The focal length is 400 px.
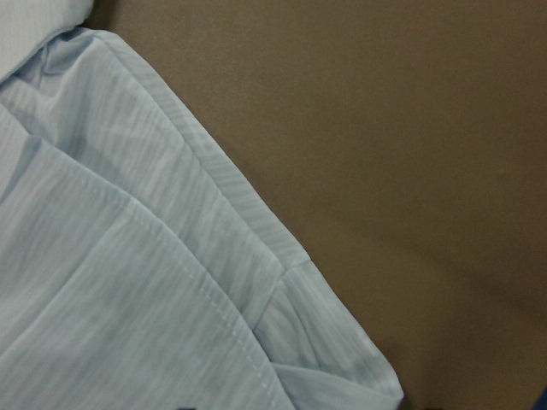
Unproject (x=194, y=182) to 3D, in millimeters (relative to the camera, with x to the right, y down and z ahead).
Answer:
(-35, -9, 174)

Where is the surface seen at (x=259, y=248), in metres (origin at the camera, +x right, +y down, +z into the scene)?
(-0.006, 0.018, 0.163)

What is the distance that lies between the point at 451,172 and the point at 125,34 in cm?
16.7

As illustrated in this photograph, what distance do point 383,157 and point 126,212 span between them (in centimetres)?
11.4

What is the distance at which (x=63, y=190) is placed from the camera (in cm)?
18.1

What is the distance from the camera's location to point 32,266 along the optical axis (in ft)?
0.580

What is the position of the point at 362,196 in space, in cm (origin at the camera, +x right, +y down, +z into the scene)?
(3.6, -0.3, 16.1)

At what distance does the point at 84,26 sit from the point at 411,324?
211mm

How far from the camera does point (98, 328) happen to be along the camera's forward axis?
0.545 ft

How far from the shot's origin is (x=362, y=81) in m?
0.170

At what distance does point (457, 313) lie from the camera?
14.7 centimetres

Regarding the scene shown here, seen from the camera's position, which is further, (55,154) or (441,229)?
(55,154)

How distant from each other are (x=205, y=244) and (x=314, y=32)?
0.106 meters

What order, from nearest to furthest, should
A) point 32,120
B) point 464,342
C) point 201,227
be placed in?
1. point 464,342
2. point 201,227
3. point 32,120

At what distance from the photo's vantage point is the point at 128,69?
19.1cm

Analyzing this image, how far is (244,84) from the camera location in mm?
180

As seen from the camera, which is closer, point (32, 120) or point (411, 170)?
point (411, 170)

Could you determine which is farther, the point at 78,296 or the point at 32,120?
the point at 32,120

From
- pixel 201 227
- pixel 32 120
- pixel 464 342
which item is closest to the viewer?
pixel 464 342

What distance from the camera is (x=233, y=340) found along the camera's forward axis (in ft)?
0.513

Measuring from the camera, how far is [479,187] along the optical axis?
15.3 cm

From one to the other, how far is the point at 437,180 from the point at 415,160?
1.2 cm

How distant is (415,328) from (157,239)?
111 mm
